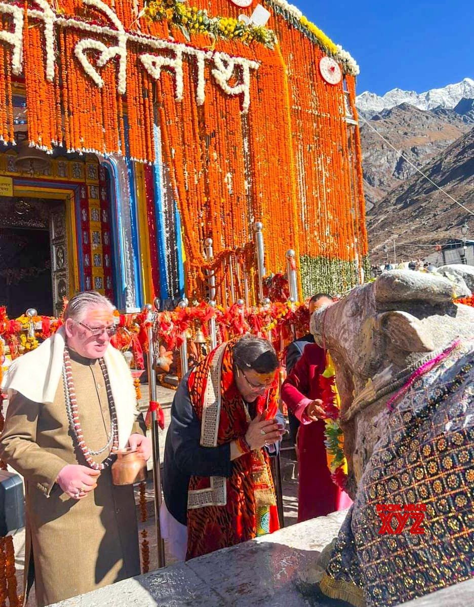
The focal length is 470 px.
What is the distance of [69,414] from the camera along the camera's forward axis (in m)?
2.15

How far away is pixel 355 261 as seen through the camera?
28.9 feet

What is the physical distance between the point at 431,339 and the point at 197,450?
1265 mm

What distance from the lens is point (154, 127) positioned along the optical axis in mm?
7230

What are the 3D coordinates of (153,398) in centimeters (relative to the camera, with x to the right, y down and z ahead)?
(-50, 57, 280)

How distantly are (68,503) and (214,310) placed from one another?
65.6 inches

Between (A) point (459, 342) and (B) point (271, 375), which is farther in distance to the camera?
(B) point (271, 375)

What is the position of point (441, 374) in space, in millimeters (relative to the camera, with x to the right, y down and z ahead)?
(511, 177, 1174)

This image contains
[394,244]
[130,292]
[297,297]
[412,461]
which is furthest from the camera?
[394,244]

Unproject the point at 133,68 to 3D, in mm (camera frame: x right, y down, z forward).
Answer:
(-1352, -3090, 6156)

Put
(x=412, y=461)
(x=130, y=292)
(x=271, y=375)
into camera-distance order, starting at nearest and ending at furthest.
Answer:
(x=412, y=461)
(x=271, y=375)
(x=130, y=292)

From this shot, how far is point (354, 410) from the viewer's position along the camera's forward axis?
140 centimetres

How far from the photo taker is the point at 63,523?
2.12m

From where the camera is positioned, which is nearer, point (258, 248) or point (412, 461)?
point (412, 461)

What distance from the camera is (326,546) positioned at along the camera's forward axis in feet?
4.78

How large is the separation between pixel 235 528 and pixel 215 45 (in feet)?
22.3

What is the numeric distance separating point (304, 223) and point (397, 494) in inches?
284

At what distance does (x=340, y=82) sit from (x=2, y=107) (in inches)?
228

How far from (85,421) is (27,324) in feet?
3.74

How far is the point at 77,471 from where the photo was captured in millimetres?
2025

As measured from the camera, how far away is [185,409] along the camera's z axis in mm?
2193

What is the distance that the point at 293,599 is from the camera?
1.49m

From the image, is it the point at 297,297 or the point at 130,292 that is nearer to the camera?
the point at 297,297
